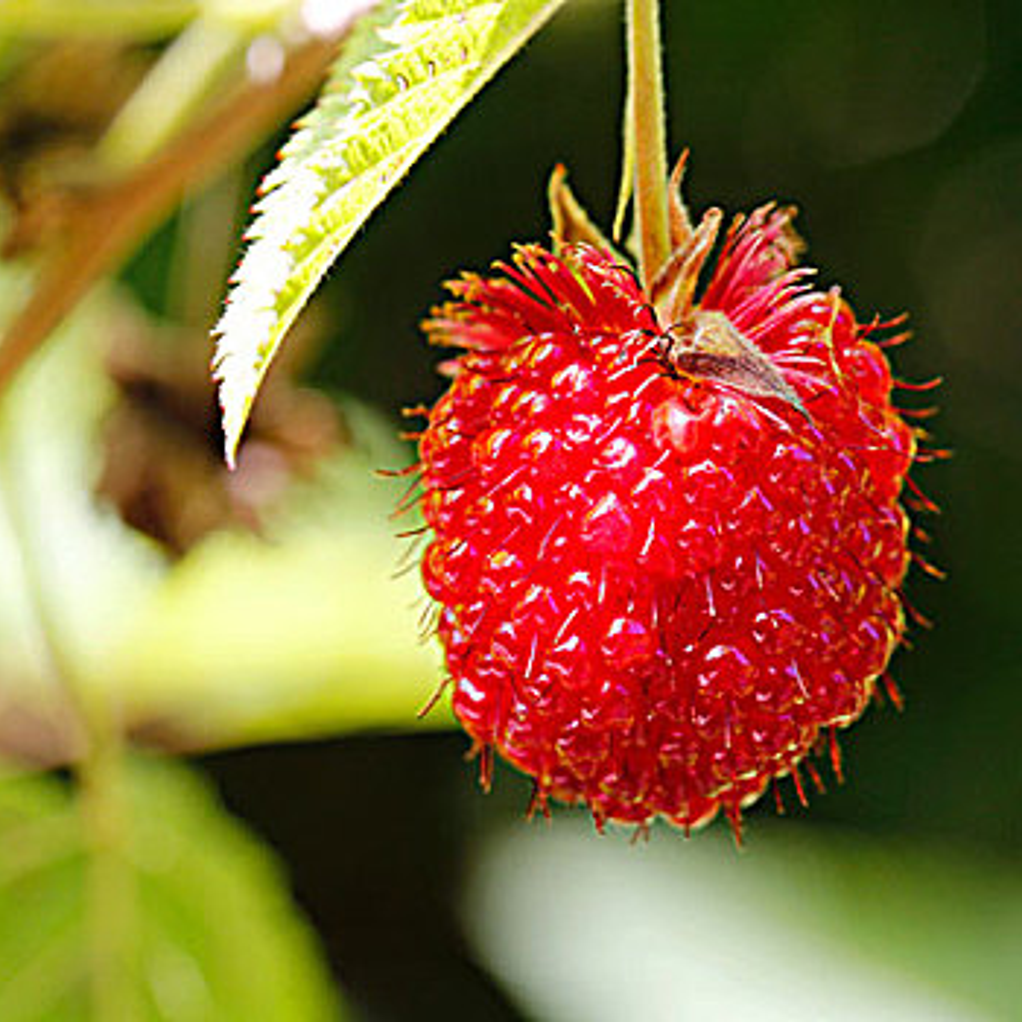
Do you know how wide the red raspberry is?
=> My estimate is 17 mm.
